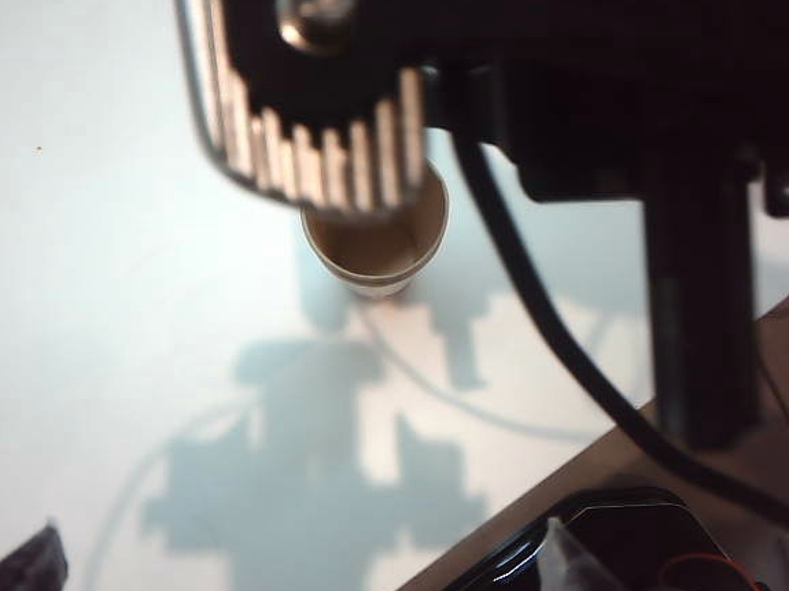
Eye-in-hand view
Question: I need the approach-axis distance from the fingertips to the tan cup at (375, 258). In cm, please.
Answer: 30.5 centimetres

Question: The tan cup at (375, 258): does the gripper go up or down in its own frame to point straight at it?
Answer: down

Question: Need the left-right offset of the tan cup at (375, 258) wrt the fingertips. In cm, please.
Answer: right by 1.5 centimetres

